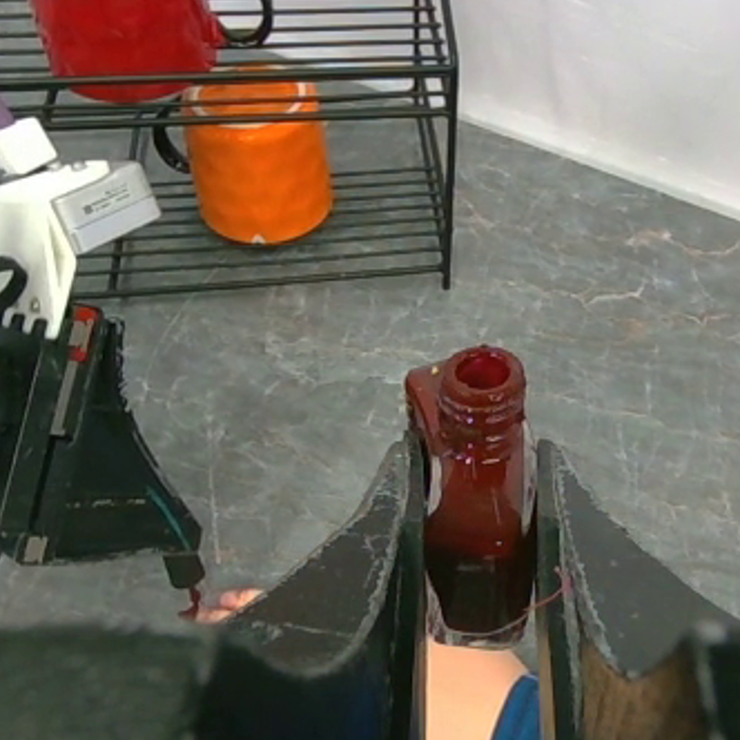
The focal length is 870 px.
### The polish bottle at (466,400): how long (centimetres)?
Estimated 4.4 centimetres.

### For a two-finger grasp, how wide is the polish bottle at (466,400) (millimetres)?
The polish bottle at (466,400): about 16 millimetres.

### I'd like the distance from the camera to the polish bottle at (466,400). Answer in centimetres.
That's 11.9 centimetres.

